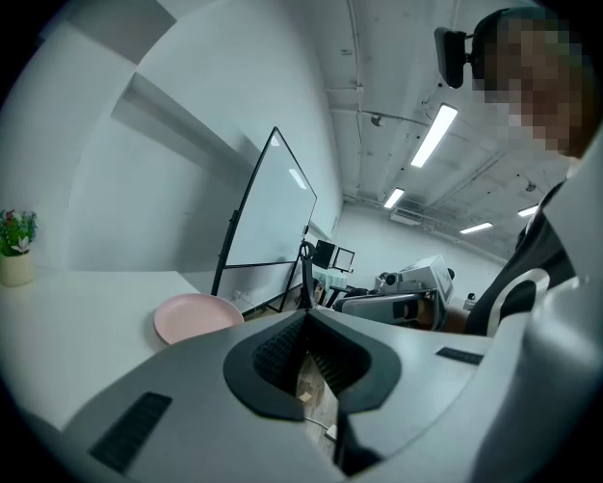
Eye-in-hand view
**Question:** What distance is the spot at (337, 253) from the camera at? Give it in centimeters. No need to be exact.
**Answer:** 288 cm

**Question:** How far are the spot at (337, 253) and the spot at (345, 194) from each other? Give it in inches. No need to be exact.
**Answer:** 98 in

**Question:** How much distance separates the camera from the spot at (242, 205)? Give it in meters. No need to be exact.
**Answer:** 0.75 m

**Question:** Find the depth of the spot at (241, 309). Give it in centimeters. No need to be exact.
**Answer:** 149 cm

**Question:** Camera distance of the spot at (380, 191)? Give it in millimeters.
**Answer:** 3696 mm

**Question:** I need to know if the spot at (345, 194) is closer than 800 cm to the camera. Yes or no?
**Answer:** yes

